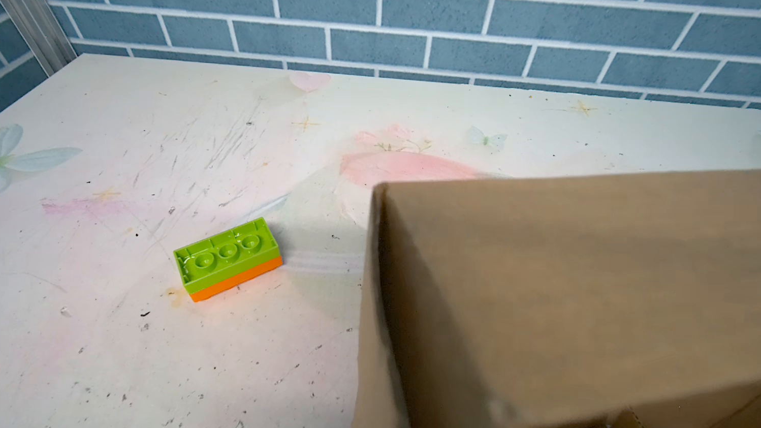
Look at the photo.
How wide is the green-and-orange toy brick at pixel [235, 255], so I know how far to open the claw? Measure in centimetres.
3.8
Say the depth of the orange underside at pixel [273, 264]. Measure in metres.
0.255
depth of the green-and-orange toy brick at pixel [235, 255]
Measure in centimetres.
24.3
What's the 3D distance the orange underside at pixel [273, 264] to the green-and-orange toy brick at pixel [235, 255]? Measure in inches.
1.0
